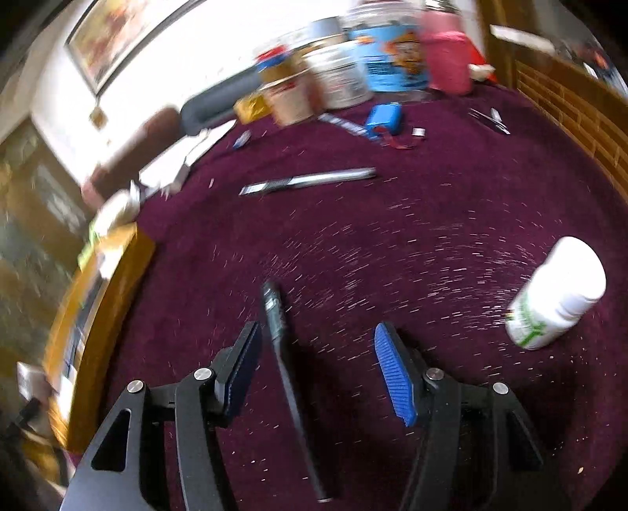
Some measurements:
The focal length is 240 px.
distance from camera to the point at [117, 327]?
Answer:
approximately 0.207 metres
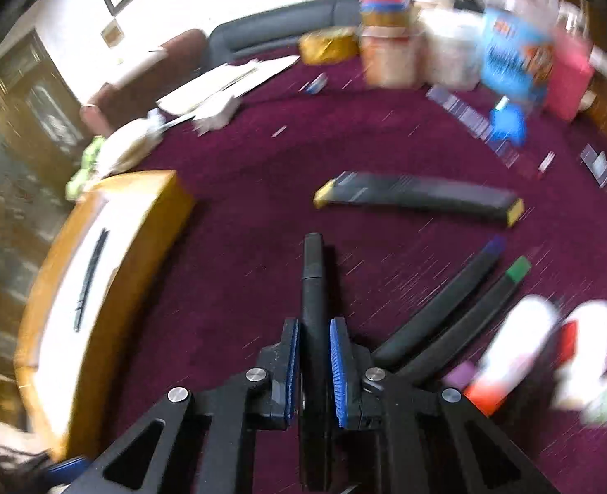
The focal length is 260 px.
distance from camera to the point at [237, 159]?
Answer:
approximately 0.256 metres
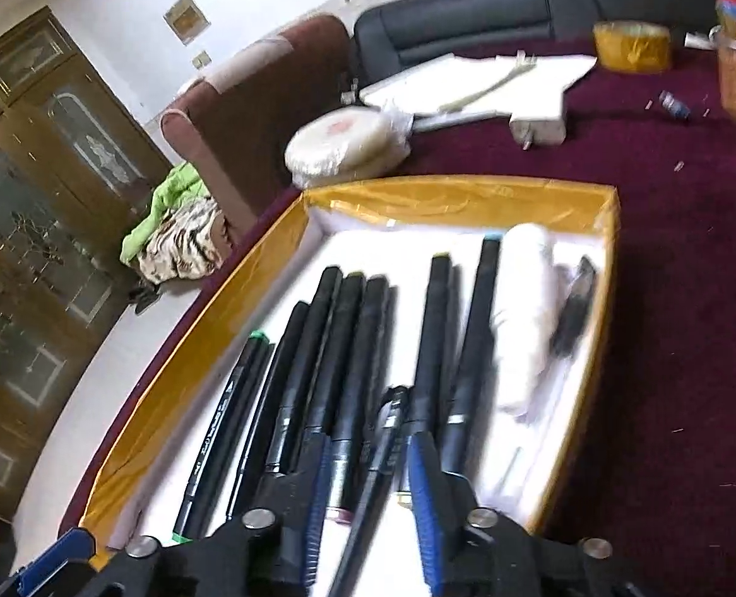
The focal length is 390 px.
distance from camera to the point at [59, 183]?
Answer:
approximately 2.143 metres
